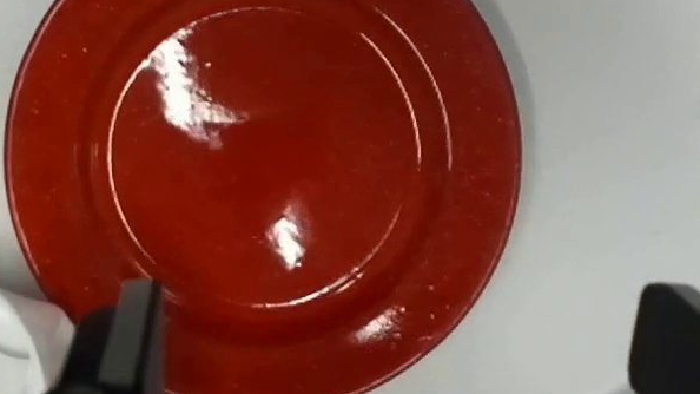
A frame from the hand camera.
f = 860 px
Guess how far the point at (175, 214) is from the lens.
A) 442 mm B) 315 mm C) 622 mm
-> A)
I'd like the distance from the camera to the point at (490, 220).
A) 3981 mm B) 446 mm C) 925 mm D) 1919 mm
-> B)
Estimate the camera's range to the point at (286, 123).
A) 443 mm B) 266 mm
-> A)
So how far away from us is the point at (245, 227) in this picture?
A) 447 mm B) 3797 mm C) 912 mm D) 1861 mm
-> A)
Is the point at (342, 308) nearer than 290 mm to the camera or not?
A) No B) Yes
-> A)
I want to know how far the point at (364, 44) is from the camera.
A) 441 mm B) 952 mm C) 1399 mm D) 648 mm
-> A)
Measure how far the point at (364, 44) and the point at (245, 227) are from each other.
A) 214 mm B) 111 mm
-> B)
